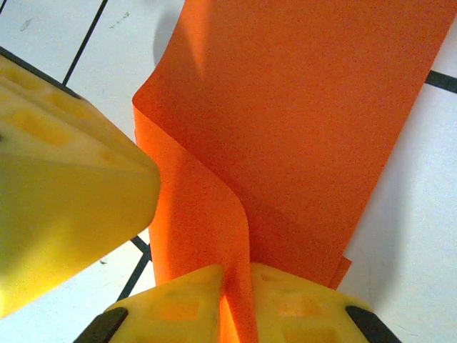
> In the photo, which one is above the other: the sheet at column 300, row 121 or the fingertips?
the sheet at column 300, row 121
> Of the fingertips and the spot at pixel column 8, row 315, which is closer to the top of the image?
the fingertips
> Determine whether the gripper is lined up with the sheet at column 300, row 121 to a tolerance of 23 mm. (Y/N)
N
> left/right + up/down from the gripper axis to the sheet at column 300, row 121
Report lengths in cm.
2.2 to the right / 4.6 up
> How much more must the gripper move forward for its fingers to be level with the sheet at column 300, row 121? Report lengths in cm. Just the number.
2.3
